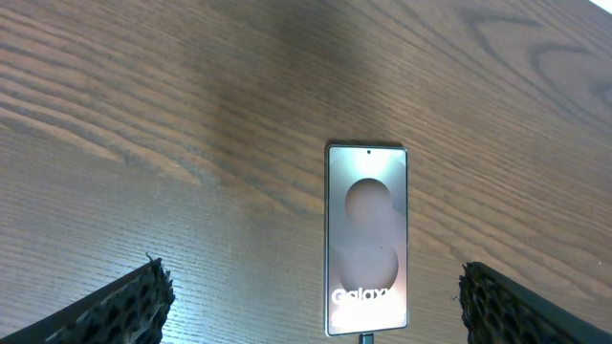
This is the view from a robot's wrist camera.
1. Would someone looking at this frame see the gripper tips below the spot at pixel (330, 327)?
no
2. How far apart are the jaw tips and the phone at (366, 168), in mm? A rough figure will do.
189
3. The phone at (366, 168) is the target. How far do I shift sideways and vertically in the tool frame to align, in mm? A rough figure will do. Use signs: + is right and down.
[52, 45]
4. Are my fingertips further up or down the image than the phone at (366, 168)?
down
